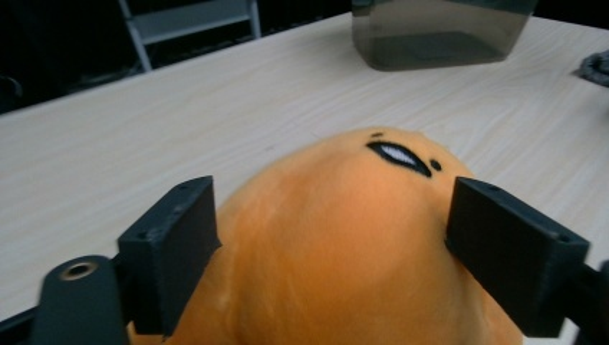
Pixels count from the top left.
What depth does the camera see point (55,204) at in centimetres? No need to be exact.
25 cm

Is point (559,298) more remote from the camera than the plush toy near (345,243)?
no

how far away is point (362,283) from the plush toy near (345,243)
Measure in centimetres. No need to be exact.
1 cm

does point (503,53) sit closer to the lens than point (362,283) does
no

